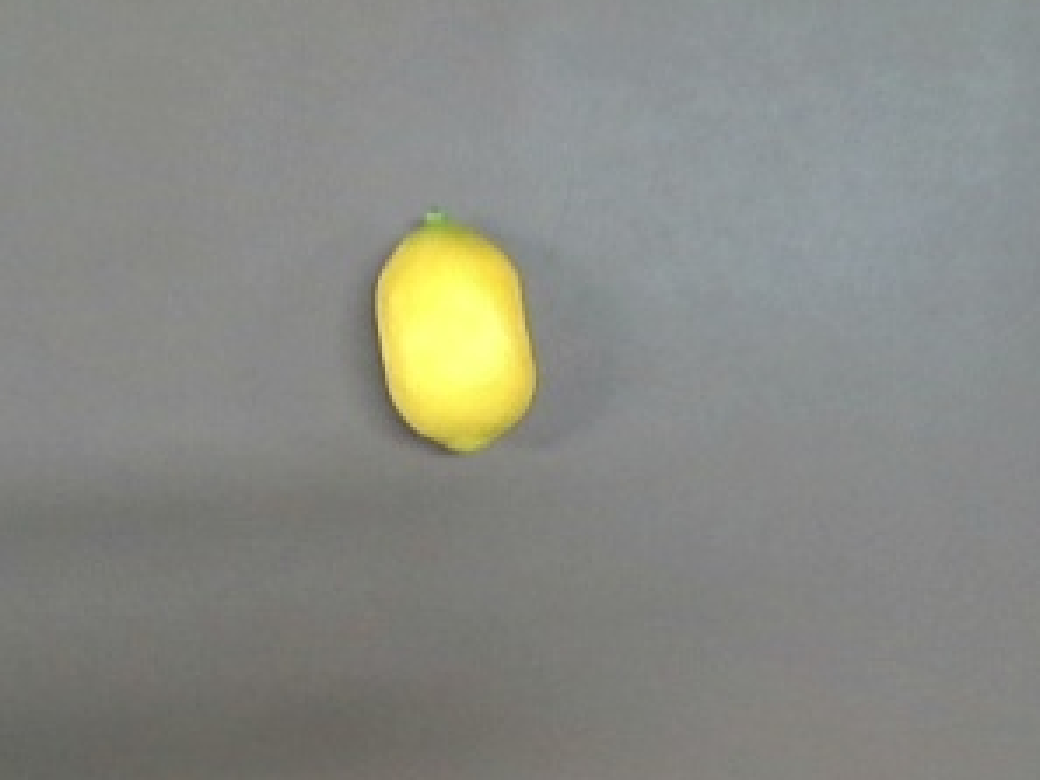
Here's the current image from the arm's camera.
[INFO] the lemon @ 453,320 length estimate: 9 cm
